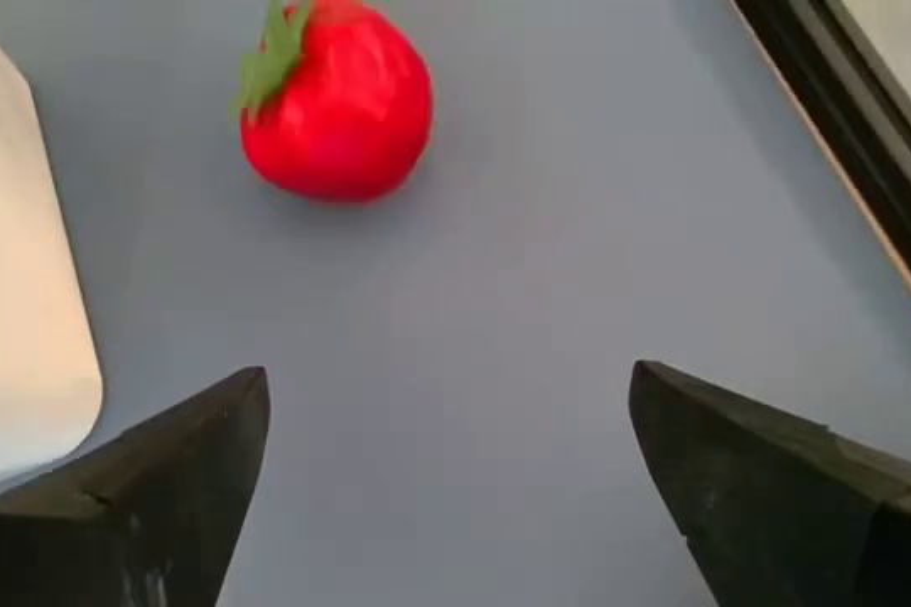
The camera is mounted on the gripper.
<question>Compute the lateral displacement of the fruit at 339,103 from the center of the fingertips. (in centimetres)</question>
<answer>left: 2.6 cm</answer>
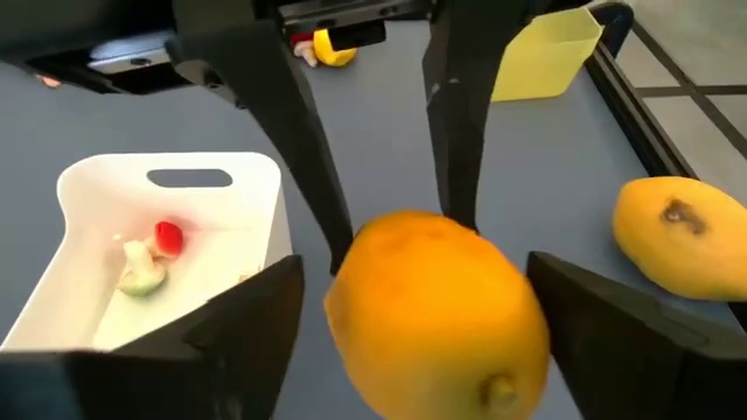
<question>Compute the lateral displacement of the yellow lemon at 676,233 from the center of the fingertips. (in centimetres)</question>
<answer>right: 17.5 cm</answer>
